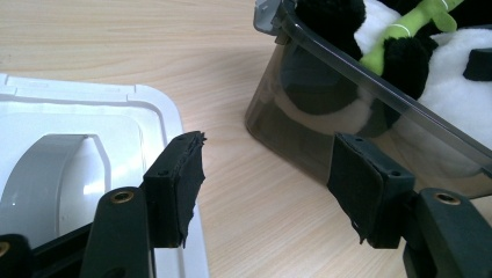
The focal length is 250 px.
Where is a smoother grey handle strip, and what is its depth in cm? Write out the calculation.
Position in the image: (29, 202)
Endpoints: (10, 176), (59, 191)
Apparent size = √((59 − 10)² + (191 − 176)²) = 51 px
True size ≈ 2.5 cm
Distance from the camera = focal length × true size / apparent size = 250 × 2.5 / 51 = 12.3 cm
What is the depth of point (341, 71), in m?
0.173
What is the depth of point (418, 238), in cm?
6.5
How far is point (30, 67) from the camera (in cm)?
21.9
